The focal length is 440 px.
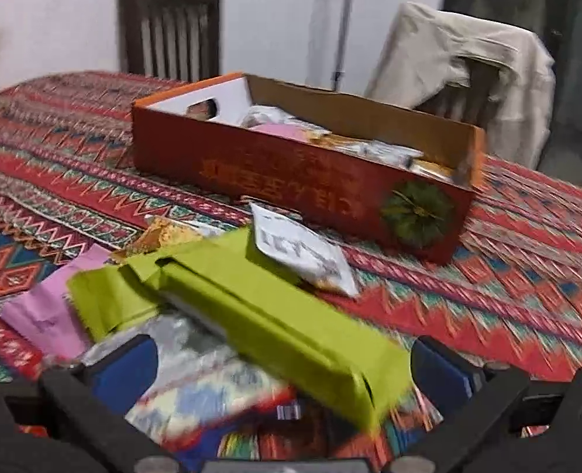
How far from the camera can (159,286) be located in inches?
8.39

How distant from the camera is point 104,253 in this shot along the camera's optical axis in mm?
269

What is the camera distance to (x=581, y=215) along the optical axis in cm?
46.6

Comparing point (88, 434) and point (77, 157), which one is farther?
point (77, 157)

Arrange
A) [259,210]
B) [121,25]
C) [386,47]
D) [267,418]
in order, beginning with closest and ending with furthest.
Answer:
[267,418] → [259,210] → [121,25] → [386,47]

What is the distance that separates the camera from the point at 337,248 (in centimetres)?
32.5

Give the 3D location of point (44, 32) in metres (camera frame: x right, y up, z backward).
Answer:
(-0.505, 0.420, -0.716)

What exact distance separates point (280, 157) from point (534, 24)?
1.983 m

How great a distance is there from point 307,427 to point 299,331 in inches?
2.11

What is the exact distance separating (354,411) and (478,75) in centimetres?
120.3

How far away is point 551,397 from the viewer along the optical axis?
0.077m

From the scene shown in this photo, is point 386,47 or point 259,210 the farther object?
point 386,47

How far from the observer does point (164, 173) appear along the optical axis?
40.9 cm

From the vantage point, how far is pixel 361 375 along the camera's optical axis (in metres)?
0.167

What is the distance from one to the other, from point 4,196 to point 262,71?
1.344m

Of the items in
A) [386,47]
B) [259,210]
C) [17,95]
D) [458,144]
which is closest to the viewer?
[259,210]

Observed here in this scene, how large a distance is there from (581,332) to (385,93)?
1.070m

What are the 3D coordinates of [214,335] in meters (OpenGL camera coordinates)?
(-0.036, -0.047, -0.201)

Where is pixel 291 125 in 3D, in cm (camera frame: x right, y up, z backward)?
(0.1, 13.7, -52.6)

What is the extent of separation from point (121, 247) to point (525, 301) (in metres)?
0.311

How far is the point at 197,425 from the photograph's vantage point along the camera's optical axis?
0.158 meters

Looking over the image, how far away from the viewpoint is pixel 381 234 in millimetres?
343

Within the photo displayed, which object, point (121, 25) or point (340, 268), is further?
point (121, 25)
